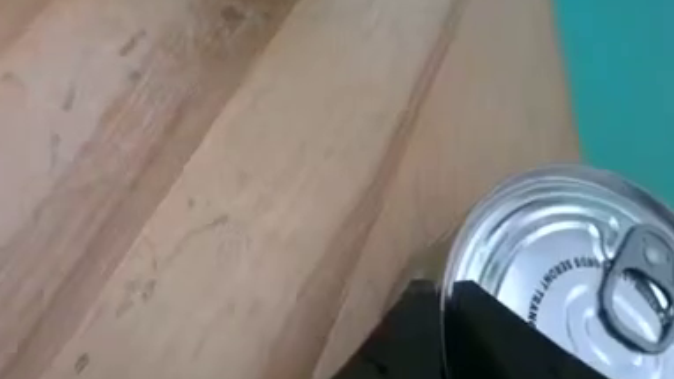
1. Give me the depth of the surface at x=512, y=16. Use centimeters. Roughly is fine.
16 cm
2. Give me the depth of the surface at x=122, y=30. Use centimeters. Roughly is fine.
12 cm
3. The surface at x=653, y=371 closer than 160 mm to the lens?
yes
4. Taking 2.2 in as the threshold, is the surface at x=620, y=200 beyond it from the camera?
yes
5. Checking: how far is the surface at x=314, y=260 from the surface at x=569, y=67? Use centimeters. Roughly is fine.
10 cm
